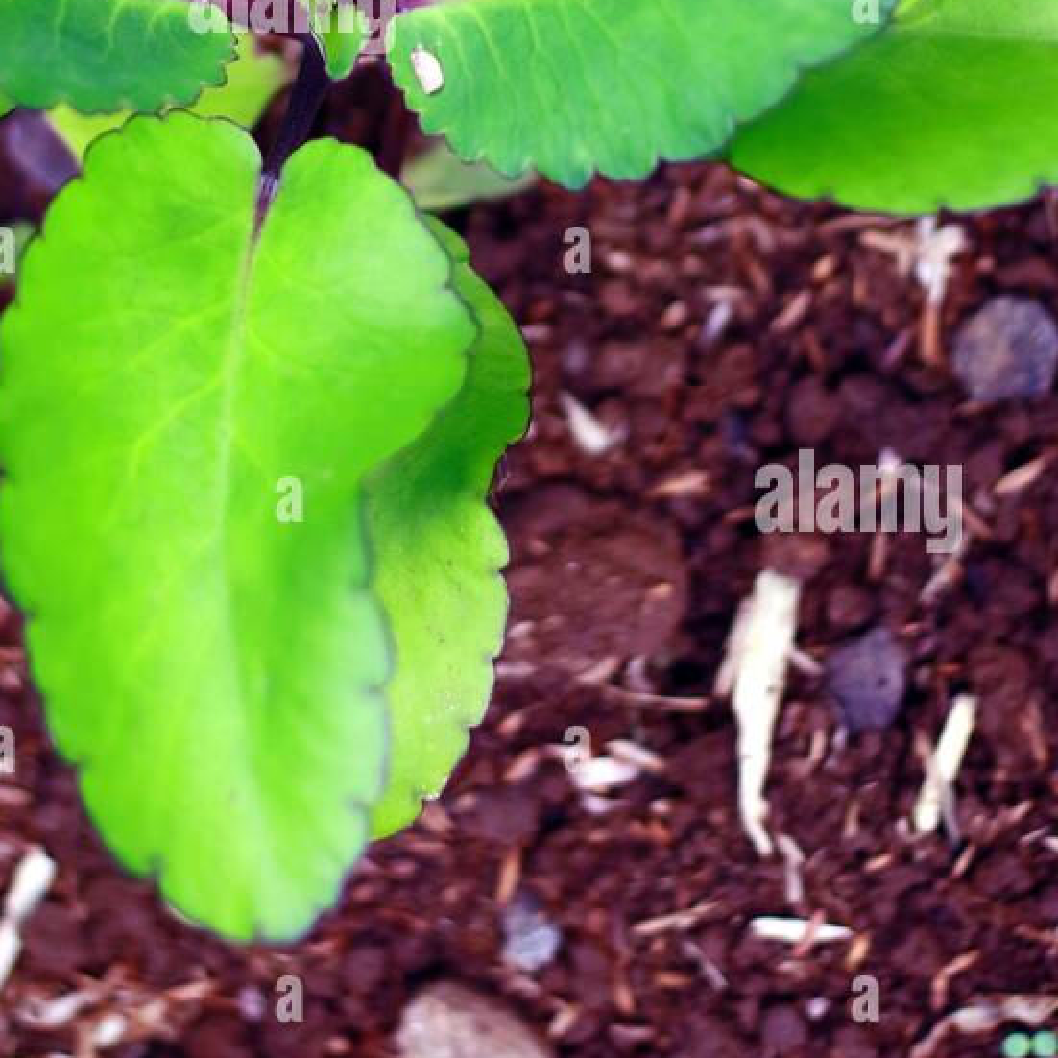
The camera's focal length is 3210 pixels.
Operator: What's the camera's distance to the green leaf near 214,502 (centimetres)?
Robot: 38.2
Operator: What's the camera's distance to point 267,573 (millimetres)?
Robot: 373
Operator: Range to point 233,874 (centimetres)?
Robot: 36.5
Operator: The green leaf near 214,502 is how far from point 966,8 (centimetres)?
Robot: 11.9
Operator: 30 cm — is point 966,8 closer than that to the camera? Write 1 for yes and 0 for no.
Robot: 0
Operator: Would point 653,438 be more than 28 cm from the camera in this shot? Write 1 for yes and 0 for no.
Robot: 1
